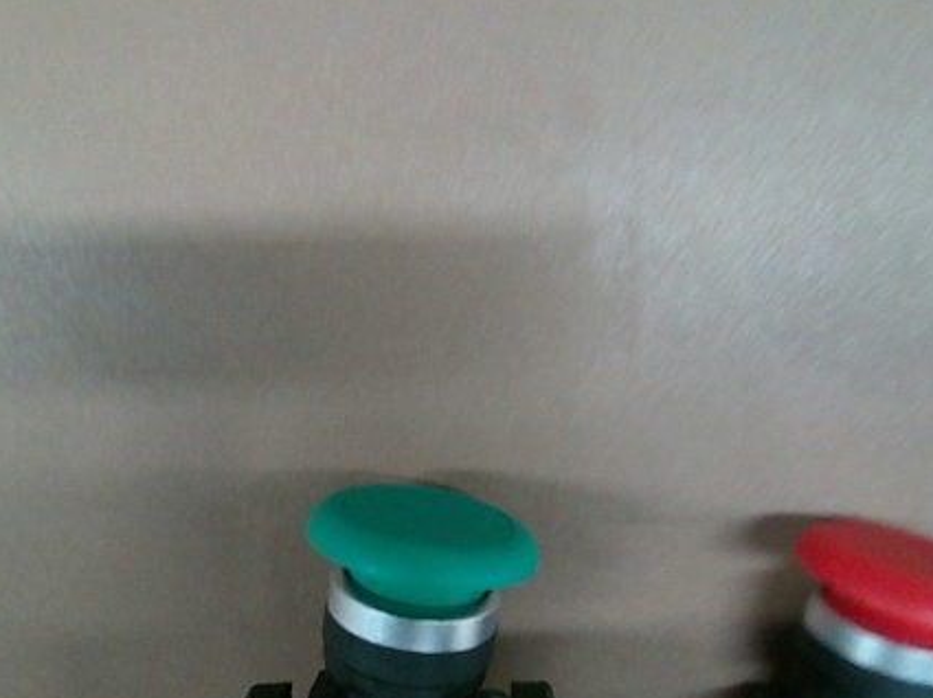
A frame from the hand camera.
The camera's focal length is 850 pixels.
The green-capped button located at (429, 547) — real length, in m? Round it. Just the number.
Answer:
0.04
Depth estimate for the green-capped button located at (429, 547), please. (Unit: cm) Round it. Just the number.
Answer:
13
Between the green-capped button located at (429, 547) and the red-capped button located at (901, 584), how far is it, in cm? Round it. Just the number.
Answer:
8
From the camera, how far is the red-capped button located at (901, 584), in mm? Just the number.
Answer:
140
